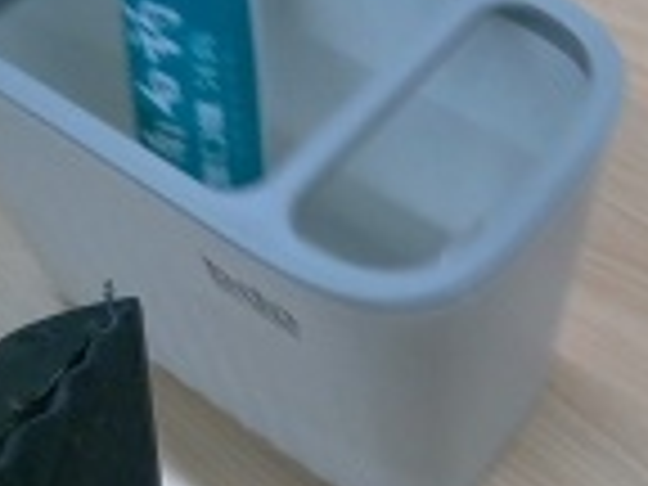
1. How far is the spot at (x=510, y=96) from where the picture was taken, in mm?
It's roughly 199mm from the lens.
2. Given 100mm, is the teal tube located at (x=182, y=11) nearer the camera than that? Reply YES or NO.
NO
3. camera to the spot at (x=245, y=227) distance pls
(Unit: mm)
160mm.
4. Compute the depth of the spot at (x=465, y=465) in camera coordinates. (Unit: mm)
229mm, roughly.
5. How far does the spot at (x=542, y=69) lie from the point of view of this shot, in mm?
Somewhere near 189mm.
6. Between the spot at (x=438, y=92) and the spot at (x=159, y=366), how much farther out is the latter, in mm?
67mm, approximately.
7. What's the distance to the spot at (x=6, y=159) from the camera position, in mm?
I'd estimate 216mm.
